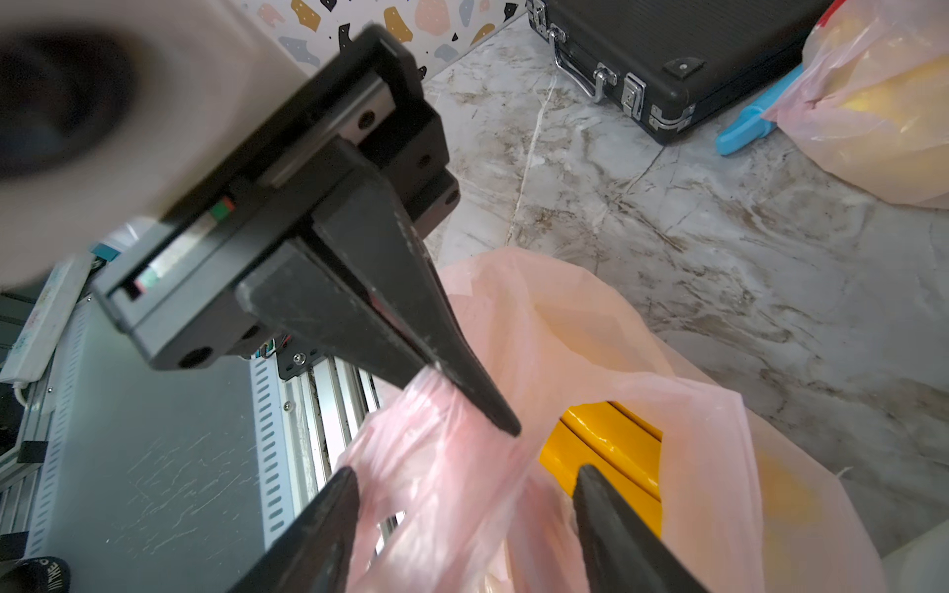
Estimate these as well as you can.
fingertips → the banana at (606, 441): 7.3 in
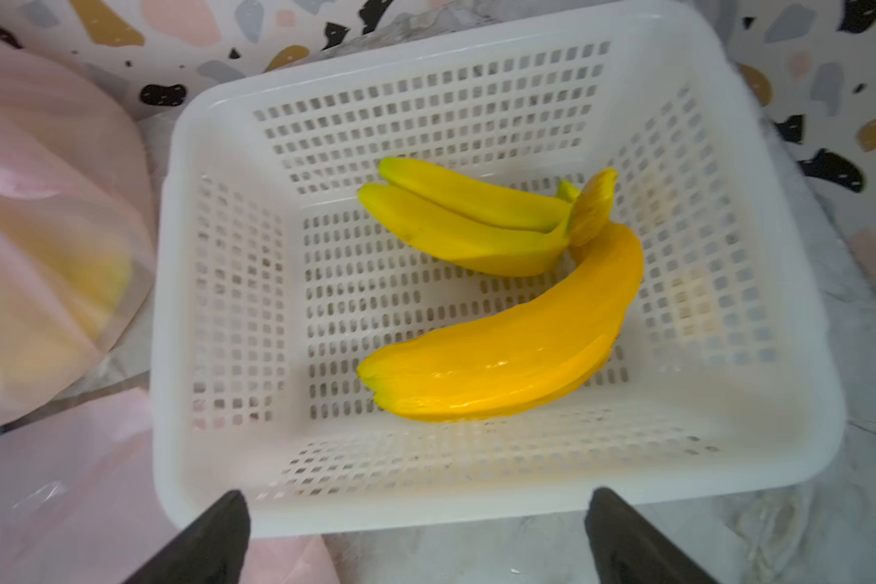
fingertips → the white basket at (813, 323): 8.2 in
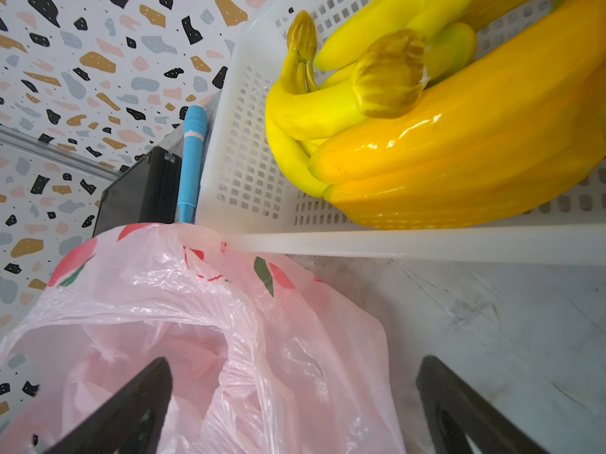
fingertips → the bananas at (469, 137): 5.6 in
